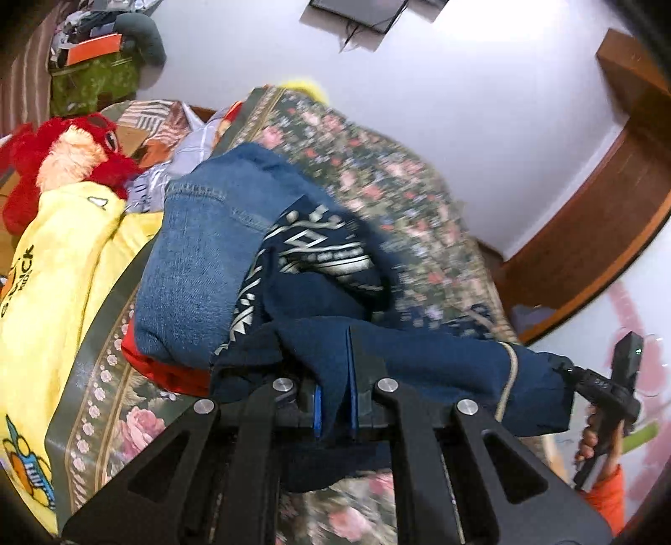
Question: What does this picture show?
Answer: A black gripper is holding dark blue clothing over a pile of clothes on a floral cover, with a hand holding a black device at the right.

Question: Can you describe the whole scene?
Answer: A wide-angle view shows black gripper jaws at the bottom, closed around navy fabric above a heap of clothes that includes blue denim. The clothes lie on a flowered cover, with a yellow cloth and a fluffy red toy to the left. Behind them are a pale wall and brown wooden furniture, and a hand at the right holds another black device.

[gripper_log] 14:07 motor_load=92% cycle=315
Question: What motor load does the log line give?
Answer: 92%

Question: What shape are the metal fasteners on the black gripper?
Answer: Round

Question: Judging from the image, how far is pixel (x=223, y=196) from the navy patterned garment @ (x=419, y=356) (inches)? Just the number.
Answer: 7.2

